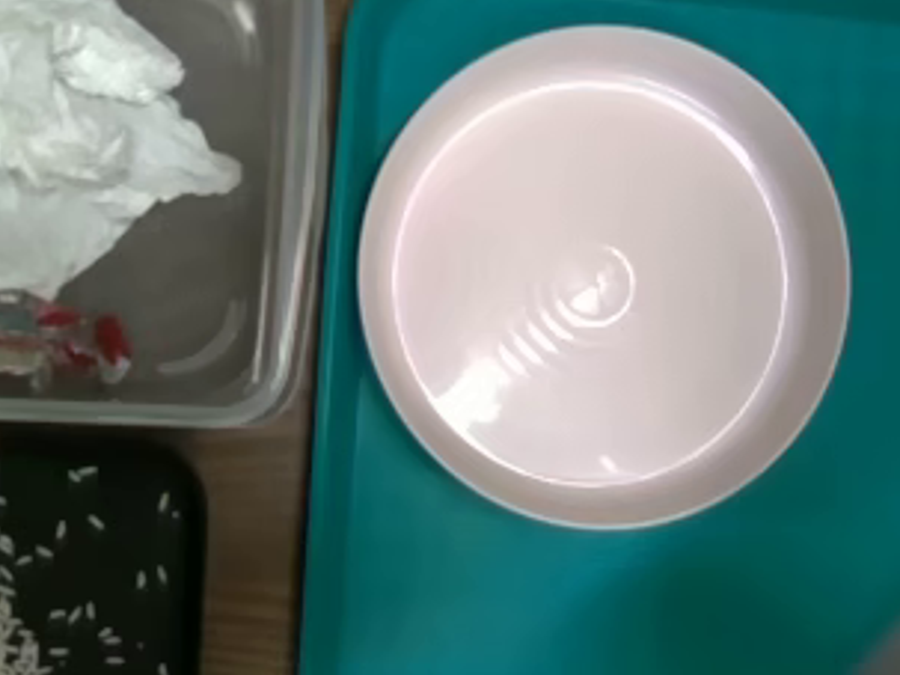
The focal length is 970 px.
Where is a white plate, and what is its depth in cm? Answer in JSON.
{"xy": [607, 239], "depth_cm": 37.7}
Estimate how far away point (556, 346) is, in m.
0.377
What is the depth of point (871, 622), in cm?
39.1
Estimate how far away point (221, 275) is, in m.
0.364
